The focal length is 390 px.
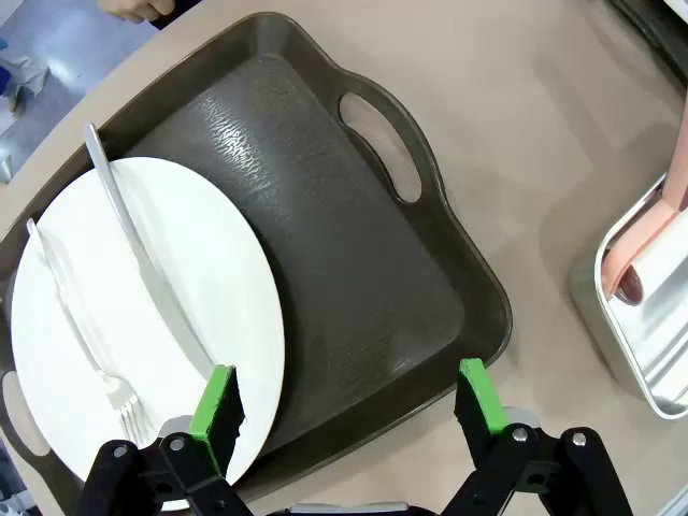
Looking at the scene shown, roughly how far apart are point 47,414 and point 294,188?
0.898 feet

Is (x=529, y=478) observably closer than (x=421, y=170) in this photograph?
Yes

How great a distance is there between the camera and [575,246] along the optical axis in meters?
0.227

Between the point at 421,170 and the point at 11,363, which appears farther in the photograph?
the point at 11,363

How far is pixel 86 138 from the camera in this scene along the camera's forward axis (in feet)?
0.782

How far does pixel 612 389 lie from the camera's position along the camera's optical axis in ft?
0.699

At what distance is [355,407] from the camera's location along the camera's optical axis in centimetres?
23.2

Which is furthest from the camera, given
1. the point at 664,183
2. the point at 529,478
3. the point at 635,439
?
the point at 635,439

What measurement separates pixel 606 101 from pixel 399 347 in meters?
0.244

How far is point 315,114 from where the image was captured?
0.258 metres

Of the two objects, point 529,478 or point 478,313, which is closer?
point 529,478

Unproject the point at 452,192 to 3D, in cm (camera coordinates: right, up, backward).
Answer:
(7.0, 4.5, -24.1)

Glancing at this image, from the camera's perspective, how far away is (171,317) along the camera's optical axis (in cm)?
23.8

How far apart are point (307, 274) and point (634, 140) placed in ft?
0.870

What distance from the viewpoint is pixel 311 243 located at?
0.813ft

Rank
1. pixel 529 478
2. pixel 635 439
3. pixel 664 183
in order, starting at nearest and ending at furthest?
pixel 529 478, pixel 664 183, pixel 635 439

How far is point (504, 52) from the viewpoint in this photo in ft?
0.812

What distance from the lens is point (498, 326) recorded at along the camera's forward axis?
209 millimetres

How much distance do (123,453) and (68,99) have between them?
1.597 m

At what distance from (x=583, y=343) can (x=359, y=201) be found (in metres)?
0.176

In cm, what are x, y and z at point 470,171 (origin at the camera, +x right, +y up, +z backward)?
(8.3, 6.0, -24.1)

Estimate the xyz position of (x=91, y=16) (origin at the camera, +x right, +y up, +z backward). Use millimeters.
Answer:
(-1062, 1046, -1163)

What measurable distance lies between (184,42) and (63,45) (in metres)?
1.567
